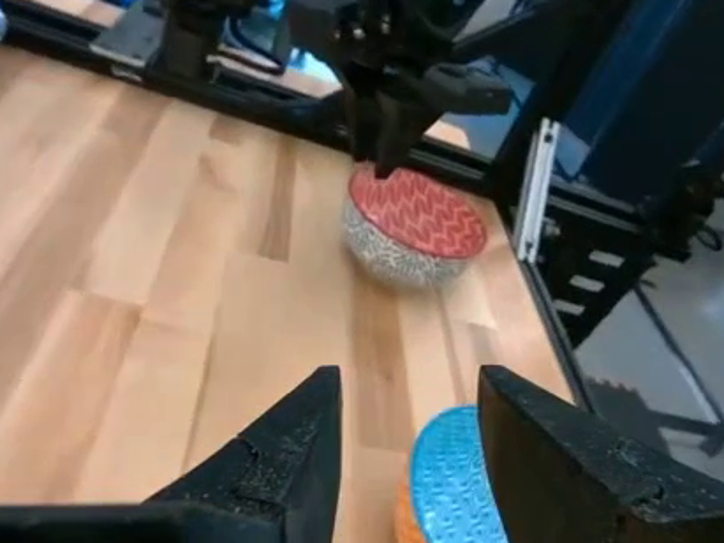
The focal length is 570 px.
- Are the camera and the blue bowl seen at <457, 520> less than 0.38 meters apart? Reply YES or NO.
- YES.
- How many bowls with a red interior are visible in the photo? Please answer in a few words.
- One bowl
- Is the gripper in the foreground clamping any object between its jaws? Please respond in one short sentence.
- The jaws are open, and no object appears to be clamped between them.
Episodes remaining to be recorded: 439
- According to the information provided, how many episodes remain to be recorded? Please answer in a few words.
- 439 episodes
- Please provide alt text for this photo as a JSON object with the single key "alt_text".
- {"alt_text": "A robot workspace with a wooden tabletop, a patterned bowl with a red interior, and a round blue object near a black gripper."}
